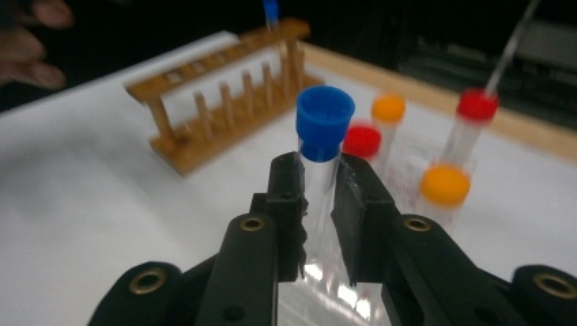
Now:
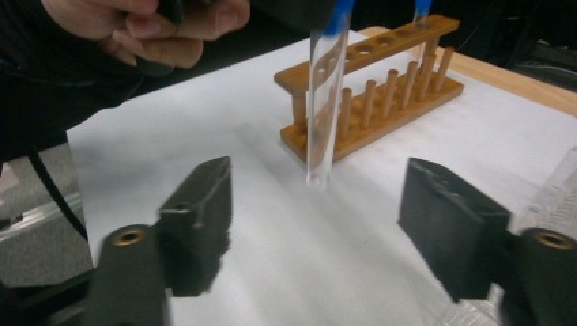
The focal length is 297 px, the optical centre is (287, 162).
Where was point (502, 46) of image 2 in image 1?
[389, 43]
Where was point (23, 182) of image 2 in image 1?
out of view
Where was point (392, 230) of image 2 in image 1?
hidden
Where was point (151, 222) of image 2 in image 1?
out of view
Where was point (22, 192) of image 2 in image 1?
out of view
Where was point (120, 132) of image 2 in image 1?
out of view
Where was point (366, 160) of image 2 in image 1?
[234, 159]
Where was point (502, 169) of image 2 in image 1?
hidden
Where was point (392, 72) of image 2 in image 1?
[246, 76]
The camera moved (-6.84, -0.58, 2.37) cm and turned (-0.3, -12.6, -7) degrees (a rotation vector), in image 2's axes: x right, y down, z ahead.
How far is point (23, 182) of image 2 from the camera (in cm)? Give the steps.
Match in image 1: out of view, so can't triangulate
Depth by eye ~ 128.2 cm
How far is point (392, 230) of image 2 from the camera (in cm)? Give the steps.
Match in image 1: hidden, so can't triangulate
Depth by eye ~ 25.1 cm
